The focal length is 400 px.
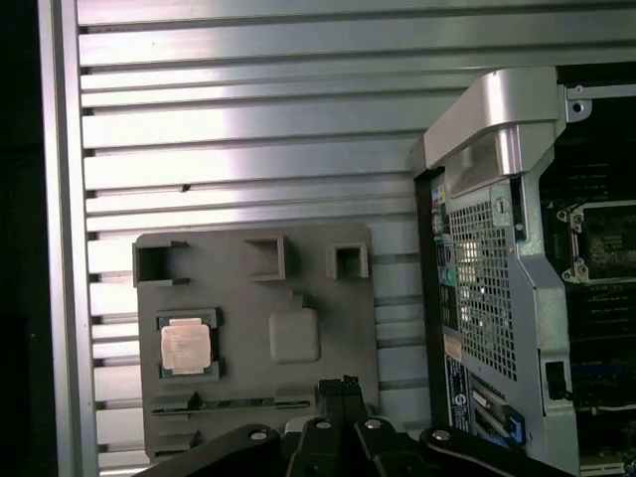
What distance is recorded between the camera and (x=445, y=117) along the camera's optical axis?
272 millimetres

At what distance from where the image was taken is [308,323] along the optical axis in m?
0.227

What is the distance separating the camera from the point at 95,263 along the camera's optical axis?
14.61 inches

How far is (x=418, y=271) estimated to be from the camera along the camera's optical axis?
0.376 m

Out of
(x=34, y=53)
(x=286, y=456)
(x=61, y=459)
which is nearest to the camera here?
(x=286, y=456)

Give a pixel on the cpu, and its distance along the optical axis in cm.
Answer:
[186,346], 34.8 cm

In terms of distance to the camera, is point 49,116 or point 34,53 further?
point 34,53

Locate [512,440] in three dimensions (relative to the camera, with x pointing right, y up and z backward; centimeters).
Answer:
(12.1, -12.2, -24.0)

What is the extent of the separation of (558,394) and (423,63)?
0.311 metres

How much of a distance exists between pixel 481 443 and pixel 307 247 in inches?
10.85

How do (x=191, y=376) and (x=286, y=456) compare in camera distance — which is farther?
(x=191, y=376)

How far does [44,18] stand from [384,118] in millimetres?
342

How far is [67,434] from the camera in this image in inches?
14.35

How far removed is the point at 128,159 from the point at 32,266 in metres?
1.068

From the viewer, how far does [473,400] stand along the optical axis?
34.3 centimetres

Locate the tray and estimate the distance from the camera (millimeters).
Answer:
[249, 299], 365 millimeters

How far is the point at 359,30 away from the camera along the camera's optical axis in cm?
38.2

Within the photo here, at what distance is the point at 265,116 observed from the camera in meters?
0.378

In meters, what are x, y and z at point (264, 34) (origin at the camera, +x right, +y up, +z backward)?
(-0.050, 0.202, -0.380)
